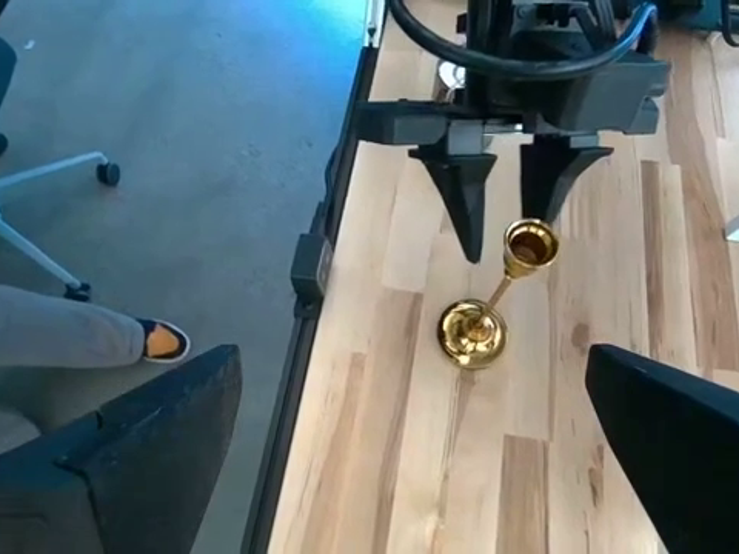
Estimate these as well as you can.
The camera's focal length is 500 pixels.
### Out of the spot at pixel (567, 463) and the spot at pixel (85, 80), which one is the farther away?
The spot at pixel (85, 80)

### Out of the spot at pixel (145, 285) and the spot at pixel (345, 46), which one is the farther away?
The spot at pixel (345, 46)

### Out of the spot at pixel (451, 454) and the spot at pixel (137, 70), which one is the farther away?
The spot at pixel (137, 70)

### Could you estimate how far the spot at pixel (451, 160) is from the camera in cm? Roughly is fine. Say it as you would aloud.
Twenty-eight centimetres

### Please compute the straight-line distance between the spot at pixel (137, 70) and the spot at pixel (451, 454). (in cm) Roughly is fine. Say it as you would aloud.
One hundred eighty-one centimetres

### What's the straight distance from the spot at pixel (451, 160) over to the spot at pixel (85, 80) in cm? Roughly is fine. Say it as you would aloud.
One hundred eighty-eight centimetres

